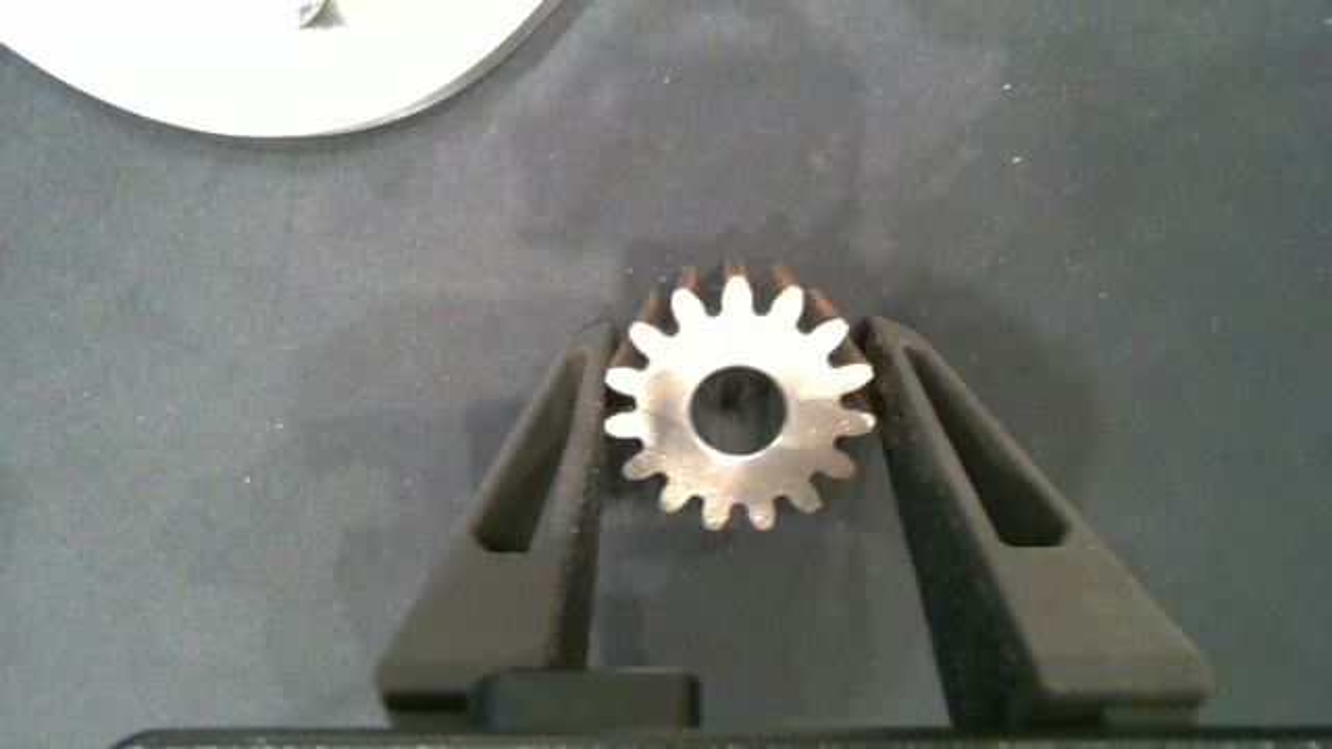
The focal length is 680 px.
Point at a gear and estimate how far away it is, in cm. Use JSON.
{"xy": [741, 346], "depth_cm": 10.2}
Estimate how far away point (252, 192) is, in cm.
12.5
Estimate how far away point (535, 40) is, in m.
0.113
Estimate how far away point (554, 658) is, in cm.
6.6
